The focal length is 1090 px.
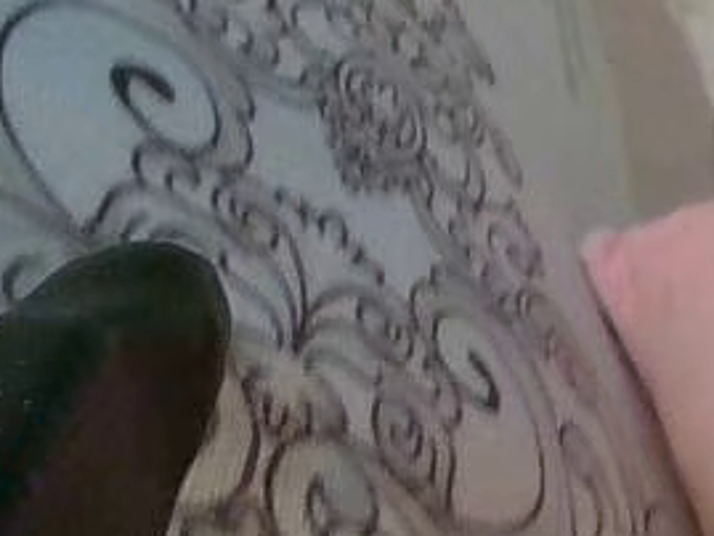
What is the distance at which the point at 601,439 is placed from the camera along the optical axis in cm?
26.5

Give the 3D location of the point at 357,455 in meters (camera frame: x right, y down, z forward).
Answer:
(0.000, 0.028, 0.170)

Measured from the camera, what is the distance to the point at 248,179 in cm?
20.0

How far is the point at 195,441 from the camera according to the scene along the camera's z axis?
103 mm

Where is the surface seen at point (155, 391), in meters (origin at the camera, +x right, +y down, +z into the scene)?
(-0.016, 0.010, 0.090)

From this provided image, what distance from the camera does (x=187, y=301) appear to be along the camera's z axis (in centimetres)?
9.8

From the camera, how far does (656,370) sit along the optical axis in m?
0.319

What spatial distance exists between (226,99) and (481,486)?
87 millimetres

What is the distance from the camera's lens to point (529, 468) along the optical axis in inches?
8.56

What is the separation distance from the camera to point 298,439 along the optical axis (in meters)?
0.161

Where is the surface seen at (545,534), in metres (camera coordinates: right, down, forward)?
(0.036, 0.050, 0.206)

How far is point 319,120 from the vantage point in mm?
240

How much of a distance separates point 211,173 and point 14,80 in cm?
3.8

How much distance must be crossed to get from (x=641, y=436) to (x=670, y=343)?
1.45 inches

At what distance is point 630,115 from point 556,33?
8.5cm

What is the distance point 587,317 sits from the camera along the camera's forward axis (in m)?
0.316

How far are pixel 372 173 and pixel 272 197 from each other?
46mm

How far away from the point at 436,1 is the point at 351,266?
7.42 inches

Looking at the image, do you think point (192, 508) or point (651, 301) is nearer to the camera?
point (192, 508)
